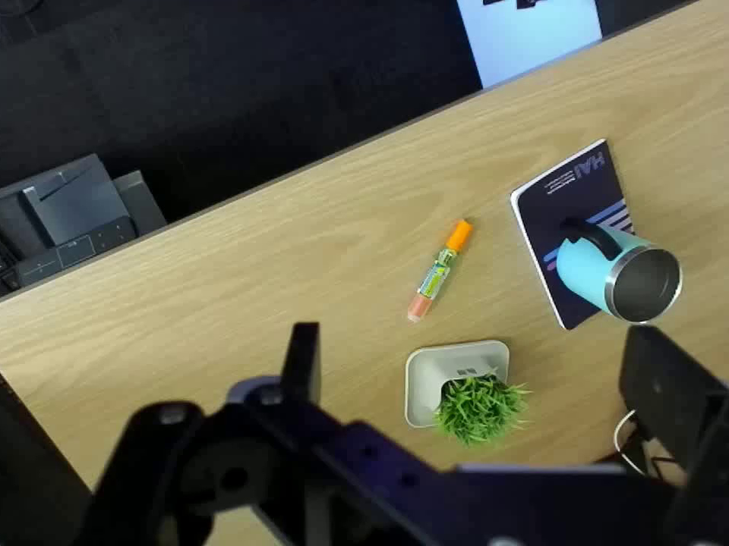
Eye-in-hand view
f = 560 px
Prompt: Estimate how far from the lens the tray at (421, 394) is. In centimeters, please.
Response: 72.0 cm

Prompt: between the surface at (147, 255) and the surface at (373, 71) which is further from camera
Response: the surface at (373, 71)

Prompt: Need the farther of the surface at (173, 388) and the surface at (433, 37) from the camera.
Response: the surface at (433, 37)

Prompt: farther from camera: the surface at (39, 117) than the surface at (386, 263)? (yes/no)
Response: yes

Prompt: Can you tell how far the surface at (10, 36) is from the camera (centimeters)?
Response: 121.4 cm

